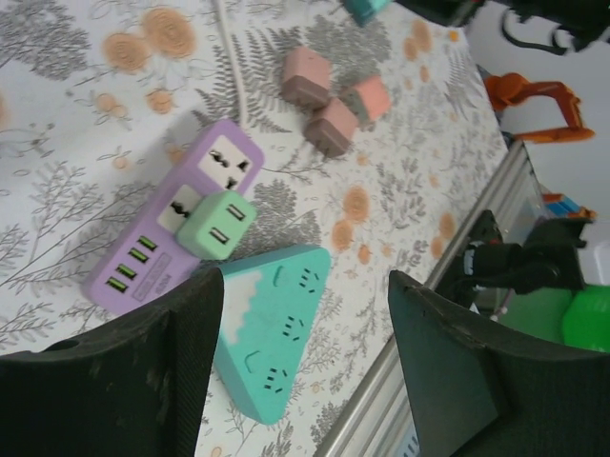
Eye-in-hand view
Operator: How wide does the hand have to open to take the green plug at (214, 228)? I need it in centimetres. Just the number.
Robot: 4.7
Operator: The purple plastic power strip at (145, 264) is how far from the green plug at (214, 228)? I need it in centimetres. Just the number.
Robot: 5.7
